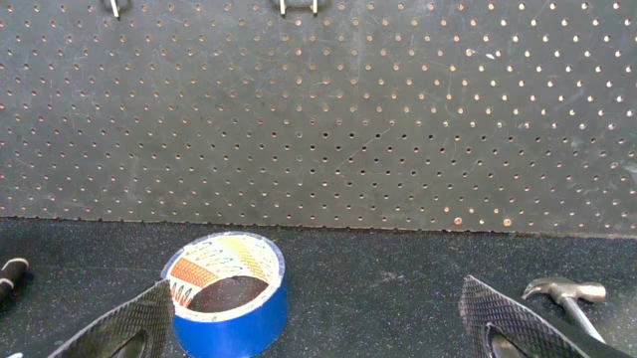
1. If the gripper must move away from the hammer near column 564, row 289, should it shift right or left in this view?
left
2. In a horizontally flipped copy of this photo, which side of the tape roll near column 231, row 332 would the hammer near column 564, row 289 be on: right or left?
left
